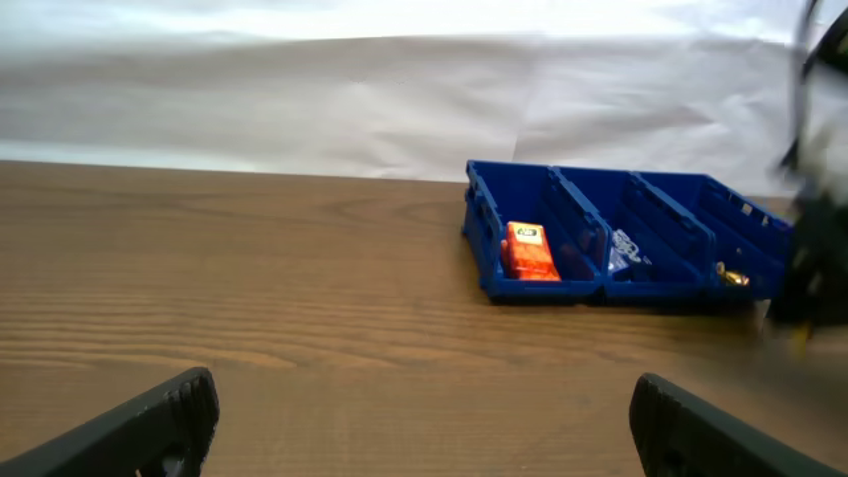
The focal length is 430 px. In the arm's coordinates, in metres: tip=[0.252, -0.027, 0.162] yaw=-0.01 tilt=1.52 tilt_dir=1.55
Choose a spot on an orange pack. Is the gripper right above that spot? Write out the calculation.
Orange pack: pixel (525, 252)
Spot straight below the gripper: below the picture
Offset right in the picture ≈ 0.097 m
Offset up in the picture ≈ 0.278 m
Picture right, in the arm's axes = (cos(yaw), sin(yaw)) = (cos(-0.01), sin(-0.01)) = (1.000, -0.010)
Picture up, in the arm's axes = (-sin(yaw), cos(yaw)) = (0.010, 1.000)
Move = offset right · picture right + offset up · picture up = 0.097 · (1.000, -0.010) + 0.278 · (0.010, 1.000) = (0.100, 0.277) m
Goal = tip + move = (0.252, -0.027) + (0.100, 0.277) = (0.352, 0.250) m
Length of the move = √(0.100² + 0.277²) = 0.294 m
Lined up (within 0.02 m)? 0.294 ≥ 0.02, so no
